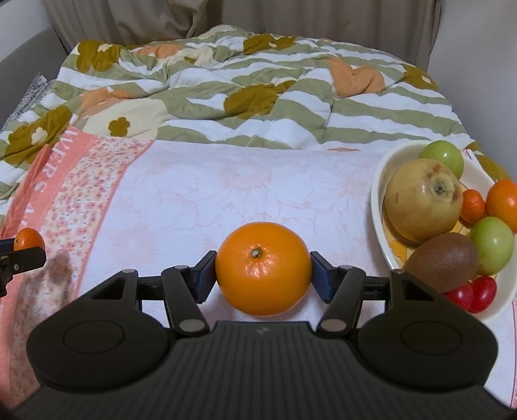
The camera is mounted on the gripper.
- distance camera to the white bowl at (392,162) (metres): 0.207
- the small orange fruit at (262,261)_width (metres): 0.050
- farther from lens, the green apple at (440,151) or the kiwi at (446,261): green apple
